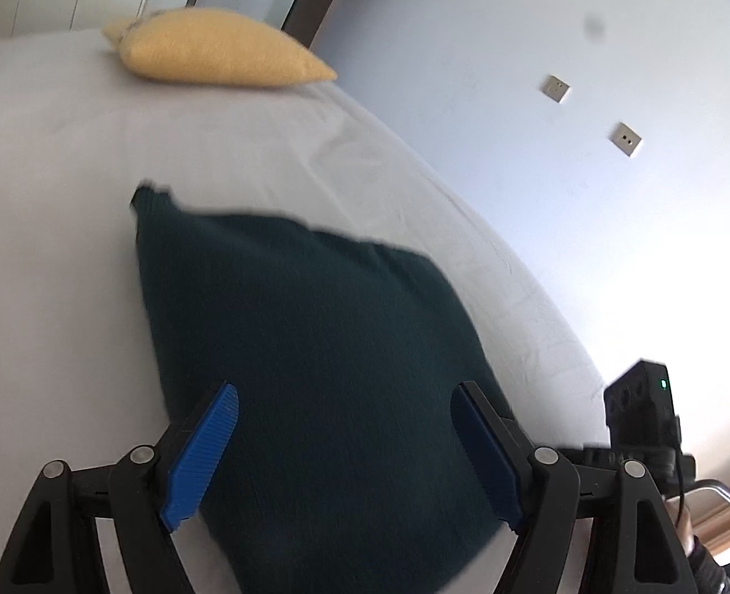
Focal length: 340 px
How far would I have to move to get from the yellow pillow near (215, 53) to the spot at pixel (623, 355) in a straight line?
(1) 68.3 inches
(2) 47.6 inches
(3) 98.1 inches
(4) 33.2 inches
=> 1
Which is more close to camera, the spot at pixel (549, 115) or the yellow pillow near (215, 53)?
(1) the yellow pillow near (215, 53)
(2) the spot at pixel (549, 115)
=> 1
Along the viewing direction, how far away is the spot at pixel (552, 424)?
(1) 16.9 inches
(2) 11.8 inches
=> 2
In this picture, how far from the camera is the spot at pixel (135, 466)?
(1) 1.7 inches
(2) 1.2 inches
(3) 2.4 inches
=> 3
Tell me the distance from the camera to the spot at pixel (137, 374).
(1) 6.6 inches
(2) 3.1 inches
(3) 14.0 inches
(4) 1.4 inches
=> 1
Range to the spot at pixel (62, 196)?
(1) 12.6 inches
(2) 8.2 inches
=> 2
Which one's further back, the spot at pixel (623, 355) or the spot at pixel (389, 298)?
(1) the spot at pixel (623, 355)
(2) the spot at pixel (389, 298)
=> 1
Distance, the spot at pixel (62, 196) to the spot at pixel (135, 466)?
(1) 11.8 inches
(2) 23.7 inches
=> 1
